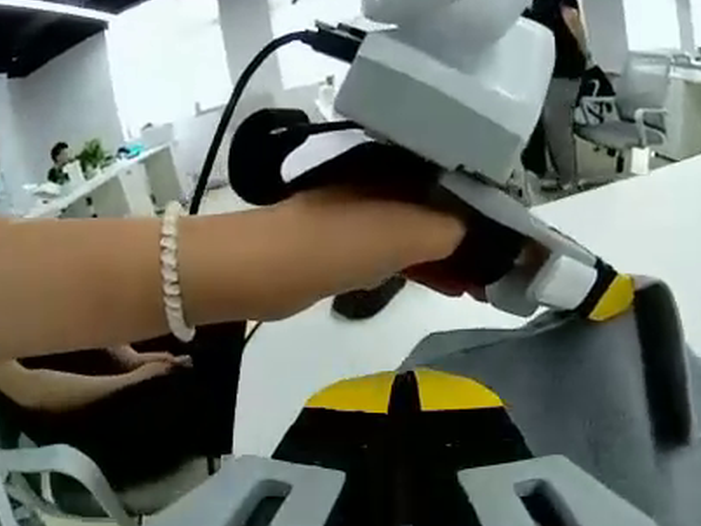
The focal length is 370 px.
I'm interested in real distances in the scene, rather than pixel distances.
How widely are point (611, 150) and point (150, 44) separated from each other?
204.98 inches

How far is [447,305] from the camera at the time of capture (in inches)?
15.41

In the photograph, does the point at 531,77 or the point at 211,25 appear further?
the point at 211,25

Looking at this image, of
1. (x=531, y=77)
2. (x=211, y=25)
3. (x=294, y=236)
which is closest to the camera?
(x=531, y=77)

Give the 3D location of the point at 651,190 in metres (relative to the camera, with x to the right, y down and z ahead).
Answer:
(0.521, -0.106, 0.475)

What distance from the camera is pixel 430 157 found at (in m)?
0.110

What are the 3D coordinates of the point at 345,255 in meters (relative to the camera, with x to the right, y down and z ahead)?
(-0.002, -0.003, 0.127)

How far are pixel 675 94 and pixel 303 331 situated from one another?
124.39 inches

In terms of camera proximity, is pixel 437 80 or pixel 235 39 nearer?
pixel 437 80

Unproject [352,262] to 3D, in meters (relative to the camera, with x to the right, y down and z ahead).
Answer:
(0.001, 0.000, 0.128)

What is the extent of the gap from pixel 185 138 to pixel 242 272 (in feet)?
16.248

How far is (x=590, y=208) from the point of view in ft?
1.598

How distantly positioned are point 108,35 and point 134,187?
2.728m

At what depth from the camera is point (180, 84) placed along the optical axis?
401.9cm

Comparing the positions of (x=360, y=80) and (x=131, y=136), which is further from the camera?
(x=131, y=136)

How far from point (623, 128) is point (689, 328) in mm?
2143

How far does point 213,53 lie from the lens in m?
3.890

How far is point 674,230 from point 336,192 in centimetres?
50.8

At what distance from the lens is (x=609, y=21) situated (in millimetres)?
2808

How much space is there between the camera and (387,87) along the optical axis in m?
0.101

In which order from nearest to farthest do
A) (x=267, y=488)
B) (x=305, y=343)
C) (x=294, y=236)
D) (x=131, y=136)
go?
(x=267, y=488)
(x=294, y=236)
(x=305, y=343)
(x=131, y=136)

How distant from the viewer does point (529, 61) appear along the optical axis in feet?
0.315

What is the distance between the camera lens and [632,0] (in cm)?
284.8
